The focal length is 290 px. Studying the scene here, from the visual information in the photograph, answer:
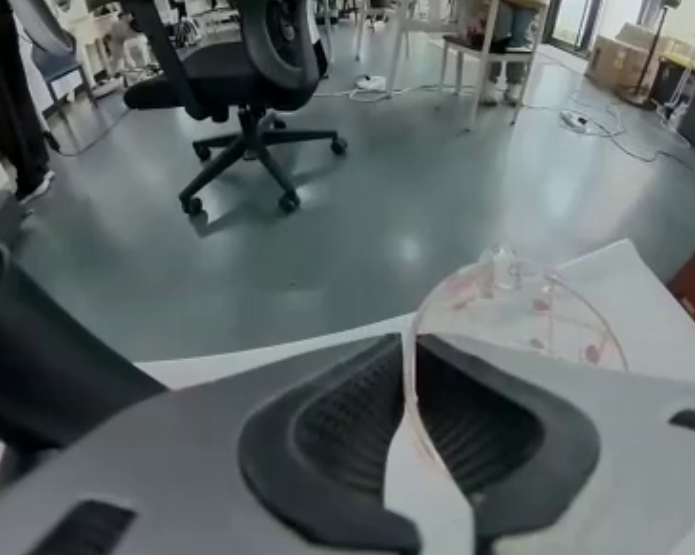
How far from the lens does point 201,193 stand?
44.11 inches

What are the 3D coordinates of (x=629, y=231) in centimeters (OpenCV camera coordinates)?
(107.6, -10.9, 78.6)

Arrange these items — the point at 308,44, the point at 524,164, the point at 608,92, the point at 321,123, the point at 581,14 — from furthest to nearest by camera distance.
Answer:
the point at 581,14 → the point at 608,92 → the point at 321,123 → the point at 524,164 → the point at 308,44

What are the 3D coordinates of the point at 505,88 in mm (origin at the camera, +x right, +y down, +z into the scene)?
(1028, -1227, 1429)

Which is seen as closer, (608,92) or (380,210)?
(380,210)

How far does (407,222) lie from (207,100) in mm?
722

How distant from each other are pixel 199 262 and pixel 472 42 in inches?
58.21

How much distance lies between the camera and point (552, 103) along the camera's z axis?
4.725 feet

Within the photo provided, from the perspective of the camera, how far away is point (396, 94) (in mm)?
1553

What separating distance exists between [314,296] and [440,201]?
1.824ft

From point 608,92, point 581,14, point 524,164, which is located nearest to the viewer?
point 524,164

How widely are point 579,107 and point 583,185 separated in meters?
1.136

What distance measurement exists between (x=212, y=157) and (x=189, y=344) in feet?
2.985

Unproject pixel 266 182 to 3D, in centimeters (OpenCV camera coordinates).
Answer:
(-33.8, -37.1, 112.3)

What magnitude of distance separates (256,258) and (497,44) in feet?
4.519

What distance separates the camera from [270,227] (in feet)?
3.213

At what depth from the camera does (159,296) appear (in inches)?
34.07

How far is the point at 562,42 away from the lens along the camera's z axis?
261.4cm

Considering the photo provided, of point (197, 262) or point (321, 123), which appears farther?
point (321, 123)

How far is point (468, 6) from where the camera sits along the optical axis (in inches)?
36.45

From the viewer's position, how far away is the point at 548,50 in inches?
99.19

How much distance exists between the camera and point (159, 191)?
45.35 inches

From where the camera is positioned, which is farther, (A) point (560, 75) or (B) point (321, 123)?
(A) point (560, 75)
